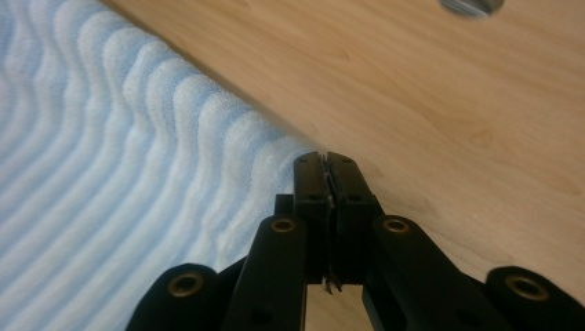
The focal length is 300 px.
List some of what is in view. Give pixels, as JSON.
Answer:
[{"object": "grey disc", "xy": [471, 4]}]

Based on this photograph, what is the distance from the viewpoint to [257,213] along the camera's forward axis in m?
0.153

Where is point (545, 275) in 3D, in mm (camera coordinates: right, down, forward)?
(136, 58, 159)

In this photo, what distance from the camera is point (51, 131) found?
0.675 feet

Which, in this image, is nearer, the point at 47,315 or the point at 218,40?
the point at 47,315

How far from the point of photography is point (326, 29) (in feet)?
0.753

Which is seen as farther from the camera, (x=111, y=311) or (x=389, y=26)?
(x=389, y=26)

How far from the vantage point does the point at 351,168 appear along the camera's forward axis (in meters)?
0.099

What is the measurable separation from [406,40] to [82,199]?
0.811ft

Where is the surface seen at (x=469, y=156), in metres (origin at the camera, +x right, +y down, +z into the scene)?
(0.111, -0.006, 0.185)

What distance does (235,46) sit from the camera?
232 mm

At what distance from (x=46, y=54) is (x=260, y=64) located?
144 mm

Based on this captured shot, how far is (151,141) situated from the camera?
19.1 cm

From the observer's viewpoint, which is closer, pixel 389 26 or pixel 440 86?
pixel 440 86

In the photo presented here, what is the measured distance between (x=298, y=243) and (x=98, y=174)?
180 millimetres

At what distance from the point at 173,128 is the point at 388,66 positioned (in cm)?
15.2

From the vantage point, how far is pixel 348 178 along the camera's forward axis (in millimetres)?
92

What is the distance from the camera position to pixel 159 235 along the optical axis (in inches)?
6.97
